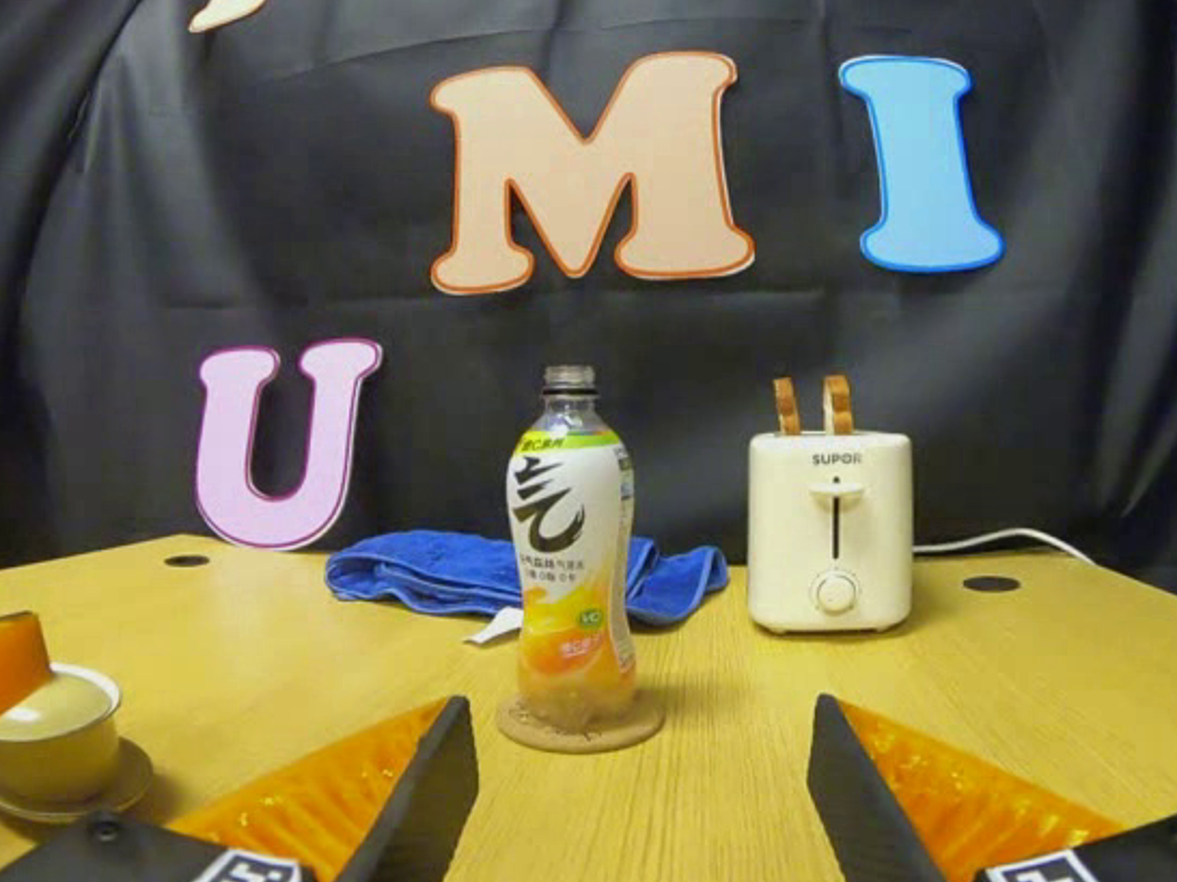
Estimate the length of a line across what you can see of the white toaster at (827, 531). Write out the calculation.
Real span: about 12.3 cm
Endpoints: (749, 531), (910, 531)
Span in the image = 910 - 749 = 161 px
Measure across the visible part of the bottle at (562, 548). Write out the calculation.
Real span: about 5.5 cm
Endpoints: (516, 549), (628, 548)
Span in the image = sqrt((628 - 516)^2 + (549 - 548)^2) = 112 px
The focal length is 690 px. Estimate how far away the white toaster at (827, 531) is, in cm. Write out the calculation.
Depth = focal length * real span / span in the image = 690 * 12.3 / 161 = 52.7 cm
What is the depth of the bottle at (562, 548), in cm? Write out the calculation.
Depth = focal length * real span / span in the image = 690 * 5.5 / 112 = 33.9 cm
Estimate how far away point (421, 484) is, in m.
0.81
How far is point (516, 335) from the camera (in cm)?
77.0
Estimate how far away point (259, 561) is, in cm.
69.7
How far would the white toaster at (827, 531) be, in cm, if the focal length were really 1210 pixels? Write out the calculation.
Depth = focal length * real span / span in the image = 1210 * 12.3 / 161 = 92.4 cm
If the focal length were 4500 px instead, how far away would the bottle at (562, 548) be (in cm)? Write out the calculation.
Depth = focal length * real span / span in the image = 4500 * 5.5 / 112 = 221.0 cm
